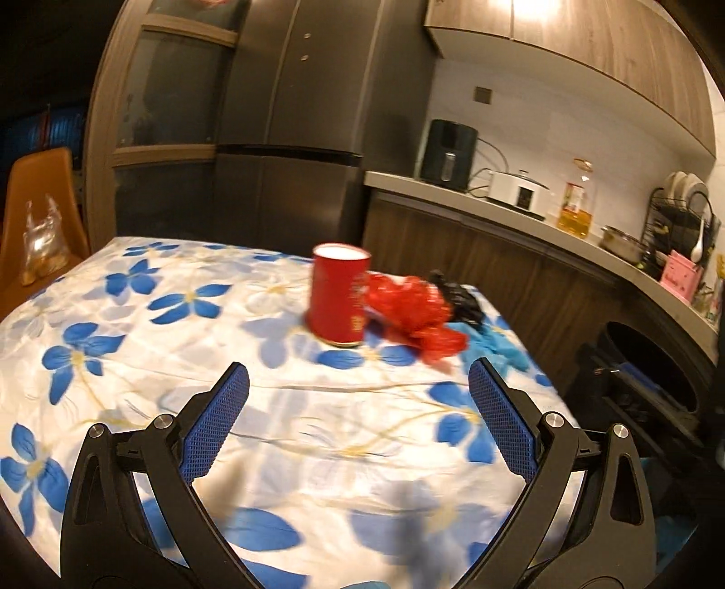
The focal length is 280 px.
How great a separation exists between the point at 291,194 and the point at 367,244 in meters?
0.32

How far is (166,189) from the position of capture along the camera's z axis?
929mm

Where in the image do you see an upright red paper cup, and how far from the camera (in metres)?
(338, 298), 0.251 metres

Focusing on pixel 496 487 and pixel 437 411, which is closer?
pixel 496 487

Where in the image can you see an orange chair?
[37, 217]

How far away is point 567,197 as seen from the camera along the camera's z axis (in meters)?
0.87

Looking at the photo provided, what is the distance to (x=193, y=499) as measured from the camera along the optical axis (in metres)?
0.04

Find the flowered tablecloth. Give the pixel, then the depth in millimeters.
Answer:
(136, 326), 209 millimeters

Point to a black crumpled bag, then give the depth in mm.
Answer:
(455, 295), 346 mm

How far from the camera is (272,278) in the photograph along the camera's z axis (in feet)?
1.19

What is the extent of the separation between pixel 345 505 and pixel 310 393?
9.6 cm

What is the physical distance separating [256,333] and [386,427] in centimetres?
15.2

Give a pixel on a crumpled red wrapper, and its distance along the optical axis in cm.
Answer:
(409,312), 26.8 cm

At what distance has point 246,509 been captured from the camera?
0.11m

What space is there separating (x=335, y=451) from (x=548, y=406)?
0.782ft

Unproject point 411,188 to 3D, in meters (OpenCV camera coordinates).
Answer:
(0.163, -0.316, 0.823)

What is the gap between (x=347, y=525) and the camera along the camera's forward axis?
11.6 centimetres

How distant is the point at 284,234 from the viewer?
958 millimetres

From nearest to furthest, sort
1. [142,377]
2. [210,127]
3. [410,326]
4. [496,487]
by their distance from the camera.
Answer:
[496,487] < [142,377] < [410,326] < [210,127]

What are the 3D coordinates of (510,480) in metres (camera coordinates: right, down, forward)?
(0.115, 0.146, 0.148)

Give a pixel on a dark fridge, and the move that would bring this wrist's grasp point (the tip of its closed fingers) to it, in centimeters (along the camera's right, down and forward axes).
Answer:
(289, 122), offset (-23.8, -60.3, 66.8)

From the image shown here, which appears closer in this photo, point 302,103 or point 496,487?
point 496,487

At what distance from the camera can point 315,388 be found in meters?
0.21
